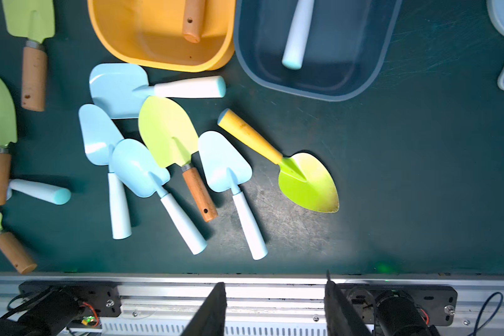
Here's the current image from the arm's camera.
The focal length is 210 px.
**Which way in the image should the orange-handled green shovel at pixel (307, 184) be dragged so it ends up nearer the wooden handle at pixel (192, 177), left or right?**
Left

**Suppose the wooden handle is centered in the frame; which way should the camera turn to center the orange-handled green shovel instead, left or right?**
Right

